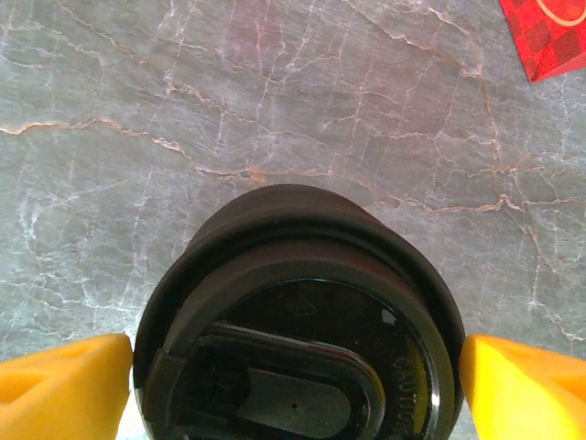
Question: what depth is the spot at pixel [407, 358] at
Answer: Somewhere near 87 millimeters.

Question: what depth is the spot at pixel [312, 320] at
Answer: Somewhere near 84 millimeters.

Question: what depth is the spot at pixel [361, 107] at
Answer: Somewhere near 174 millimeters.

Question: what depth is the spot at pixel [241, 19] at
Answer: Somewhere near 171 millimeters.

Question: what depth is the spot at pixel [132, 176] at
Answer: Somewhere near 161 millimeters.

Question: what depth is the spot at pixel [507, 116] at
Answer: Somewhere near 182 millimeters.

